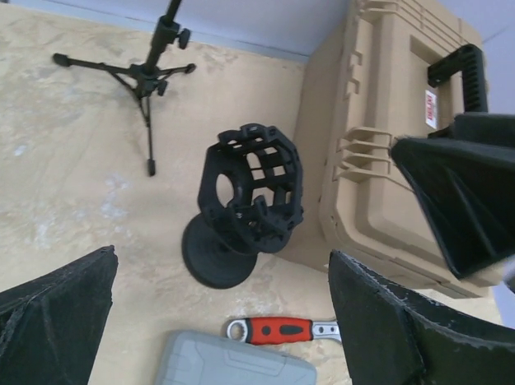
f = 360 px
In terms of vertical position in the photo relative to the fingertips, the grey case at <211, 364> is further down.
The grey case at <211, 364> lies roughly 11.5 in from the fingertips.
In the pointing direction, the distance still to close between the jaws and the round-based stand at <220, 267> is 6.4 in.
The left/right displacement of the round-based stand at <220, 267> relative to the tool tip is 0.8 in to the left.
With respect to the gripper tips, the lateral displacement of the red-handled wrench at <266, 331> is 1.6 in to the right.
